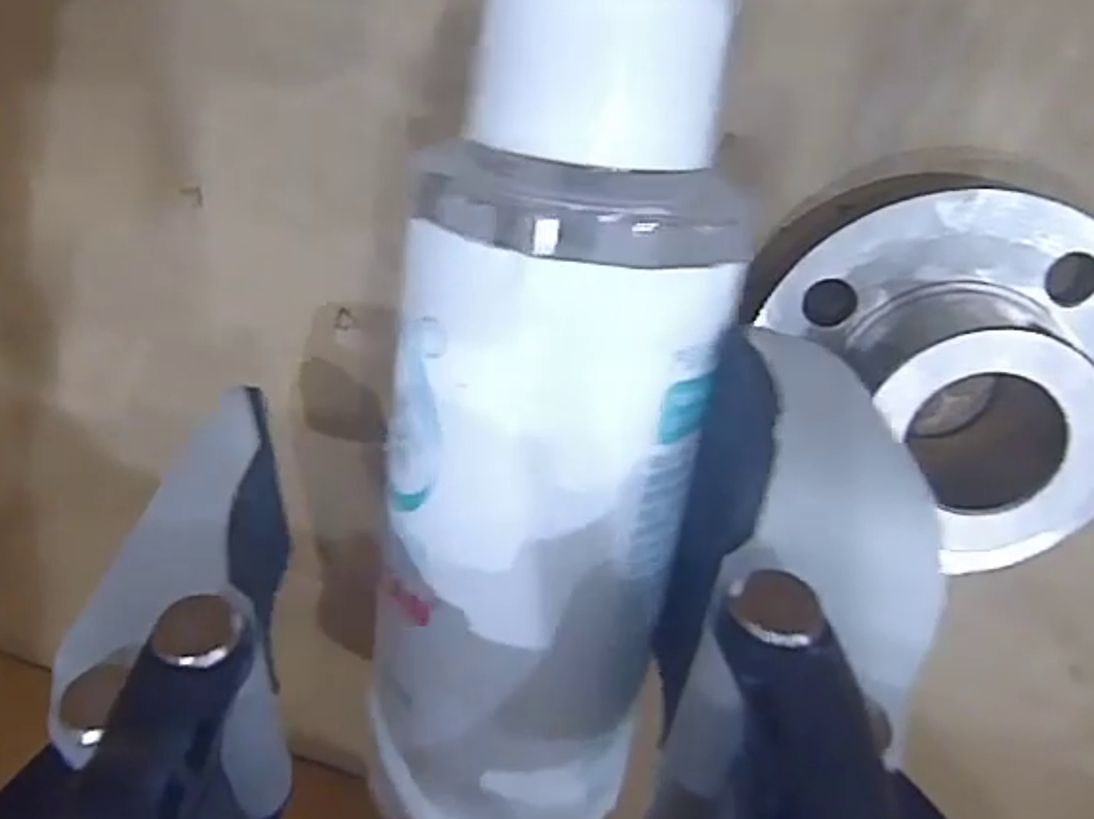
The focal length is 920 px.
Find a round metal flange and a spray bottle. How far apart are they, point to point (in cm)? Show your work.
Round metal flange: pixel (1005, 327), depth: about 11.0 cm
Spray bottle: pixel (579, 243), depth: about 9.4 cm
Gap across the image: about 5.5 cm
Depth gap = 11.0 - 9.4 = 1.6 cm
Distance = sqrt(gap across the image^2 + depth gap^2) = sqrt(5.5^2 + 1.6^2) = 5.7 cm
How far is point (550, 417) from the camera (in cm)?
10.1
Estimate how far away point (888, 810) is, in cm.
7.1
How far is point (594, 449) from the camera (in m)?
0.102
